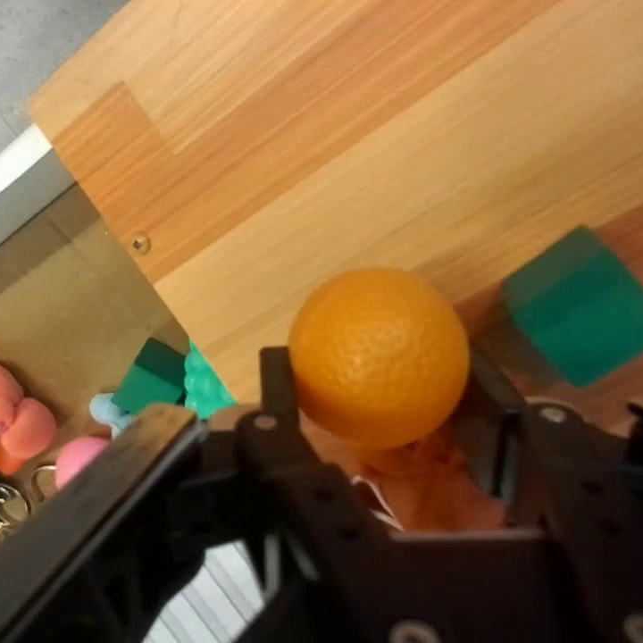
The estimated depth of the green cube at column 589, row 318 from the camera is 7 in.
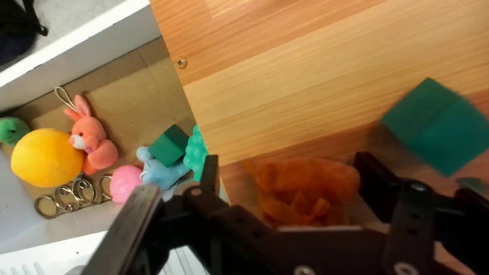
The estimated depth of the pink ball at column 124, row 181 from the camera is 12 in.
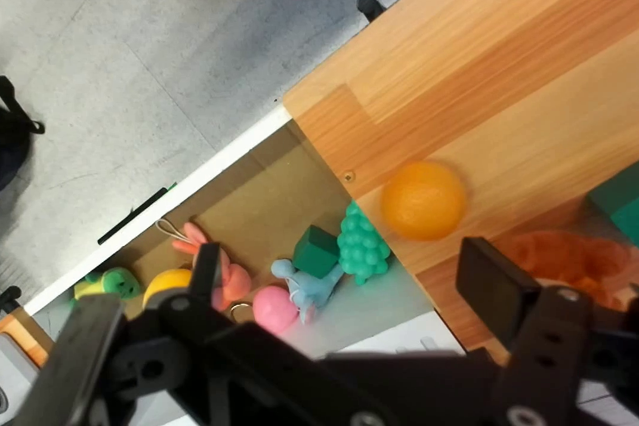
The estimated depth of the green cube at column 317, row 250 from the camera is 14 in.
